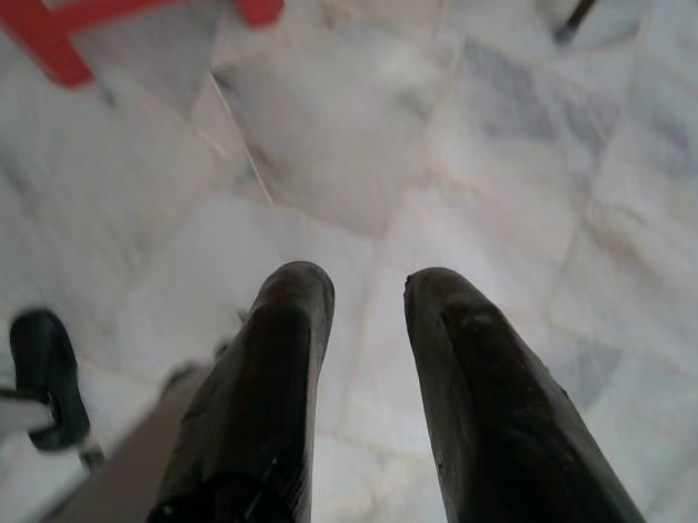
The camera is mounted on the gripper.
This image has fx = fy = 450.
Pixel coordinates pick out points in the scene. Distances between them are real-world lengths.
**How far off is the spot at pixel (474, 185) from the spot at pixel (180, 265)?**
Just about 17.7 inches.

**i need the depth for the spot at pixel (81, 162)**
Roughly 24.8 inches from the viewpoint.

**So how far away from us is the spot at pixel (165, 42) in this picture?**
Depth: 25.1 inches.

